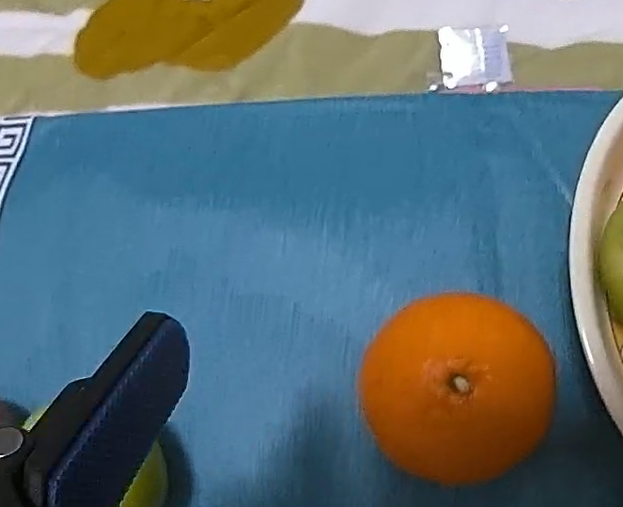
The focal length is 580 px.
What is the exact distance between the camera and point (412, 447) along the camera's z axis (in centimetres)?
15.7

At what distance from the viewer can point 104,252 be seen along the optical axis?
242mm

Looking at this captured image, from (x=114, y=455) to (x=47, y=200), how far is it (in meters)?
0.20

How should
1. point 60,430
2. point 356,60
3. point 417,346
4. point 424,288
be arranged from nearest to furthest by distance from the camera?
point 60,430
point 417,346
point 424,288
point 356,60

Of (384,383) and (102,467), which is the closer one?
(102,467)

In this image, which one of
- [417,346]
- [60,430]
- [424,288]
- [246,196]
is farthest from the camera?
[246,196]

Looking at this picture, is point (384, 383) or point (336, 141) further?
point (336, 141)

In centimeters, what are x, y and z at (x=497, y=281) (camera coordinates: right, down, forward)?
(6.8, 1.1, 20.7)

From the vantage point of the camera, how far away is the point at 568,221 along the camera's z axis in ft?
0.69

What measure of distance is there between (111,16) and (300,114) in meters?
0.41

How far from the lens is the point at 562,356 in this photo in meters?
0.19

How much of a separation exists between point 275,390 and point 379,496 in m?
0.05

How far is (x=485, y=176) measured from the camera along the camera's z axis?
224 mm

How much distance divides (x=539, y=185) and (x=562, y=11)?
0.34 metres

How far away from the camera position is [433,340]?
15.9 centimetres

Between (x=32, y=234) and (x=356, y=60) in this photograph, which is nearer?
(x=32, y=234)

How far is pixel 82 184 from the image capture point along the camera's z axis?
0.841 ft

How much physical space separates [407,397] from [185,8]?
489mm

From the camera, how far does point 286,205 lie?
9.26 inches

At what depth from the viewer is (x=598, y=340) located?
160mm

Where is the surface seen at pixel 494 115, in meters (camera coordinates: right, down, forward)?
(0.078, -0.059, 0.235)

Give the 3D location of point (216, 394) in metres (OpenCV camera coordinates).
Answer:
(-0.037, 0.053, 0.213)

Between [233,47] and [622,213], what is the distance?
1.321 ft
